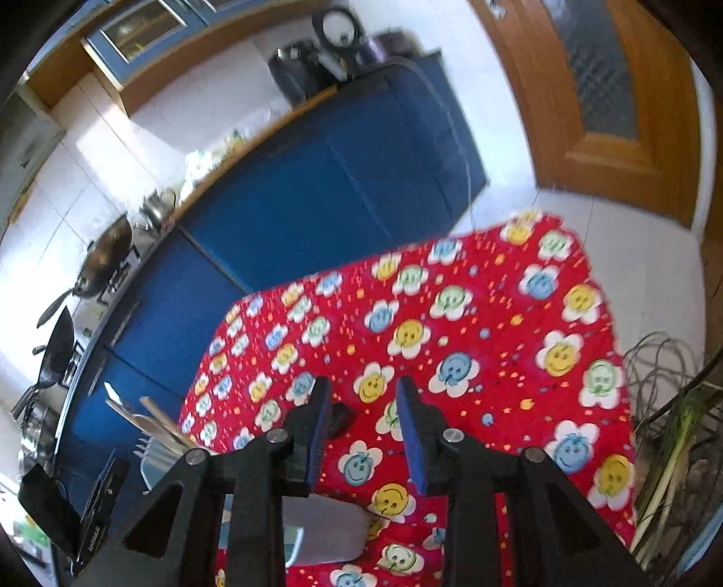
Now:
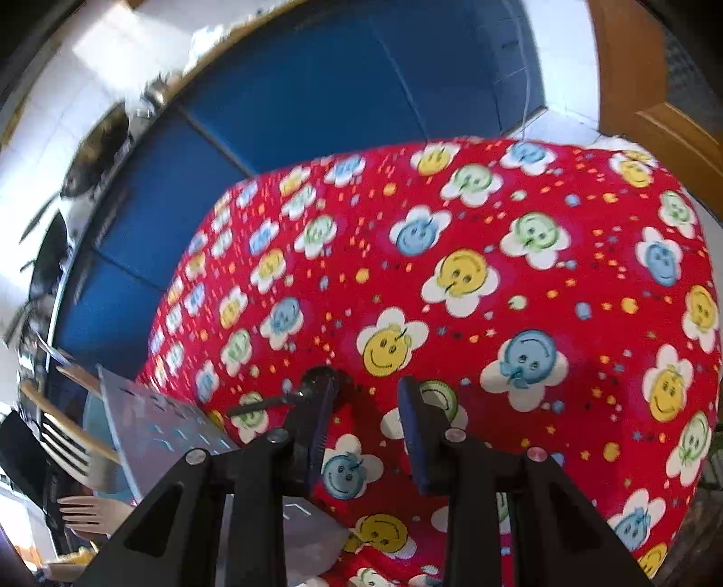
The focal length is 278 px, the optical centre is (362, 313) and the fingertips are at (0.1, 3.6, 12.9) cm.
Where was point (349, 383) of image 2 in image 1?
[352, 411]
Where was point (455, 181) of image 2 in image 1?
[400, 280]
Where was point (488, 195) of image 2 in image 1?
[420, 284]
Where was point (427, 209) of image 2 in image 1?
[384, 302]
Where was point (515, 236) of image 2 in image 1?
[438, 305]
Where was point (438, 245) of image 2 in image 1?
[393, 322]
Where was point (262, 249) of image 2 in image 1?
[277, 345]
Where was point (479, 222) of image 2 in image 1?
[416, 303]
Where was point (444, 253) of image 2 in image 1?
[397, 325]
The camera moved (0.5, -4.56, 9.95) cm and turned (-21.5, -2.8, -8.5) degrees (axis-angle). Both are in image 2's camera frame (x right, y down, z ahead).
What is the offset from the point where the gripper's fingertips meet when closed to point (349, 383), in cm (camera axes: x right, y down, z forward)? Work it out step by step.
Match in image 1: (352, 411)
Lens distortion: small
Corrected for the turn = (352, 411) rotated by (21.5, 2.8, 8.5) degrees = (360, 302)
Disparity in y = 302 - 383 = -81 px
Pixels from centre = 302 - 313 = -11 px
Depth = (focal length * move down - pixels from centre * move ahead) / disparity = (278 * (-4.56) - (-11) * 9.95) / (-81) = (-1267.68 - (-109.45)) / (-81) = -1158.23 / (-81) = 14.3 cm
Right of the camera = (x - centre x) * depth / focal length = (349 - 362) * 14.3 / 278 = -0.7 cm
Down from the camera = (y - centre y) * depth / focal length = (383 - 313) * 14.3 / 278 = 3.6 cm
Offset = (right, down, depth) - fingertips = (-0.7, 3.6, 14.3) - (0.1, 3.6, 12.9) = (-0.8, 0.0, 1.4) cm
Between the fingers? maybe
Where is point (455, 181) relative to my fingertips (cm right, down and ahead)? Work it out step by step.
Match in image 1: (400, 280)
Lens distortion: too large to triangulate
Depth by eye: about 16.7 cm
Right of the camera: about 6.4 cm
Down from the camera: about -9.0 cm
Offset = (right, down, depth) - fingertips = (6.4, -9.0, 16.7) - (0.1, 3.6, 12.9) = (6.3, -12.6, 3.8) cm
Between the fingers? no
